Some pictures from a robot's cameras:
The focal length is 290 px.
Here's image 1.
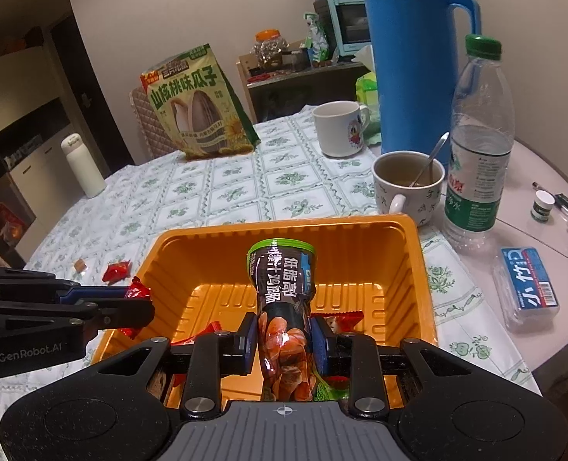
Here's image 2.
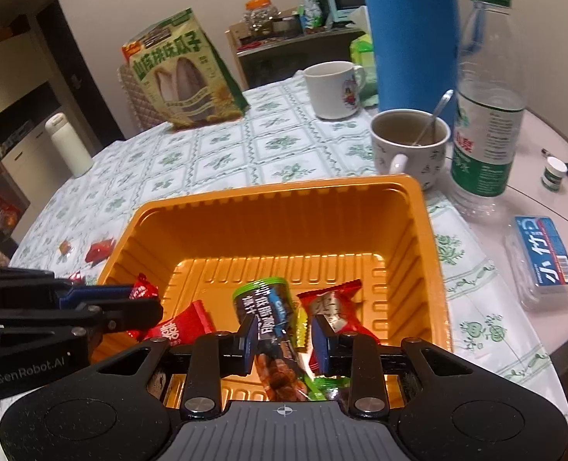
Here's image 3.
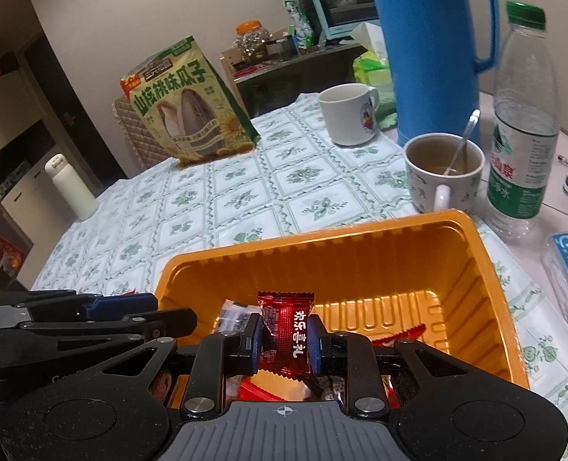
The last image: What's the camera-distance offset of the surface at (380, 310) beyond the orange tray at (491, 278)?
Around 8.2 centimeters
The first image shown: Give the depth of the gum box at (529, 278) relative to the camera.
Around 20.0 centimeters
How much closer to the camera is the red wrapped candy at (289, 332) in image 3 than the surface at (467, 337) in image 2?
4.0 centimeters
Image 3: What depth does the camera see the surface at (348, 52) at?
Around 108.4 centimeters
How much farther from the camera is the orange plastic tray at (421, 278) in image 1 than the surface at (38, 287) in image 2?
7.2 centimeters
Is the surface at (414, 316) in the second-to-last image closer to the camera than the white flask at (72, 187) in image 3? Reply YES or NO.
YES
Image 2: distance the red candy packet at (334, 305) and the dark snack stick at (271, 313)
Around 4.5 centimeters
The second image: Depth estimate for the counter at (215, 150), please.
Around 46.9 centimeters
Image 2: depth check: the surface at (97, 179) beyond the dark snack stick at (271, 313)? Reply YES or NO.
YES
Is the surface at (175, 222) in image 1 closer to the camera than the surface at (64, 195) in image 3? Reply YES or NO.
YES
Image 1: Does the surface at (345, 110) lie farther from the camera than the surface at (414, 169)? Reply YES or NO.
YES
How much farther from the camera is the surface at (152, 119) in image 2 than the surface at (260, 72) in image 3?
21.4 centimeters
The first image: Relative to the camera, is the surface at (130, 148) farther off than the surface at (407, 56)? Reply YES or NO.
YES
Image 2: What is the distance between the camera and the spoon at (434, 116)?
Around 26.7 centimeters
